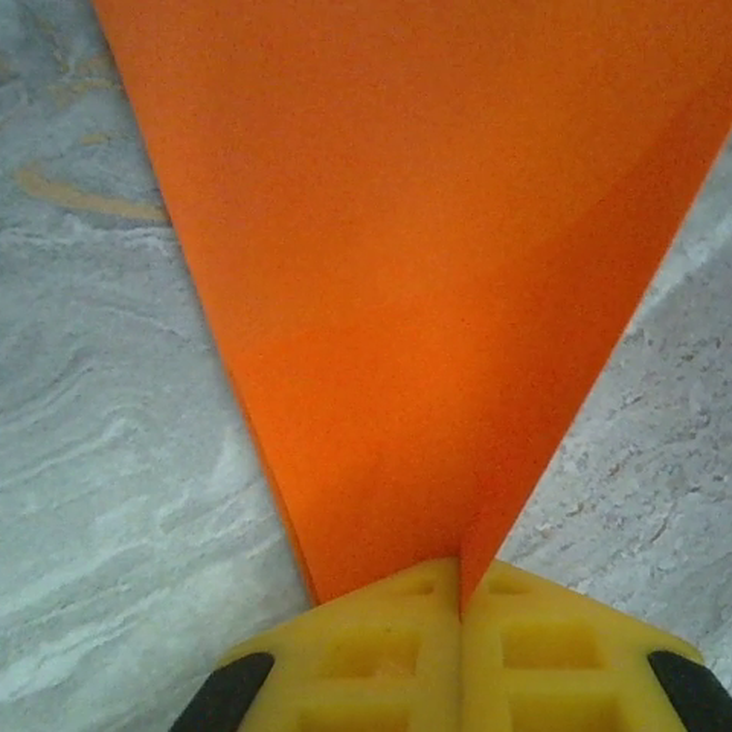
### TCP to the partly orange paper sheet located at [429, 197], side/vertical/depth components, in millimeters? A rough figure will do.
left: 5; up: 55; forward: 28

